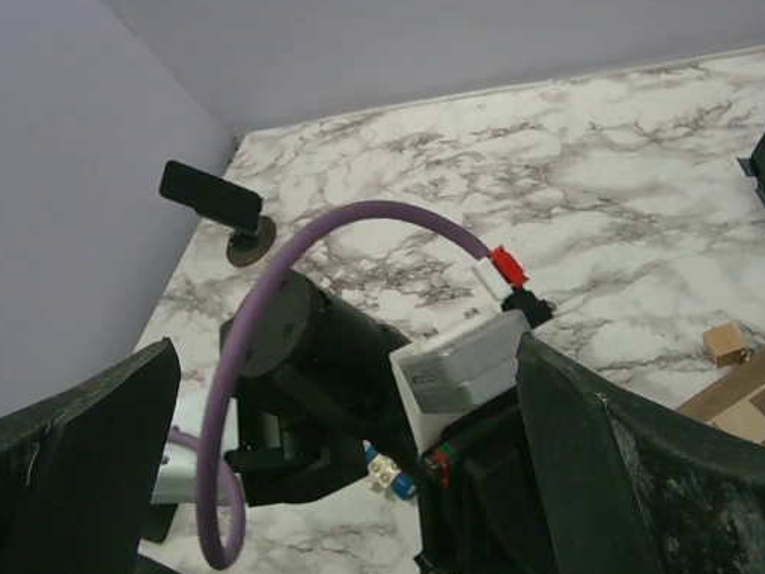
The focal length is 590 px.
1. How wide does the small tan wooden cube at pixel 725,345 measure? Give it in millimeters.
The true width of the small tan wooden cube at pixel 725,345 is 29 mm.
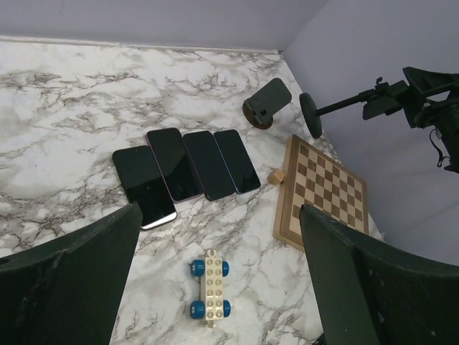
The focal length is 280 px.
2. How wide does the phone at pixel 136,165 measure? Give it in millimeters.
The true width of the phone at pixel 136,165 is 69 mm.
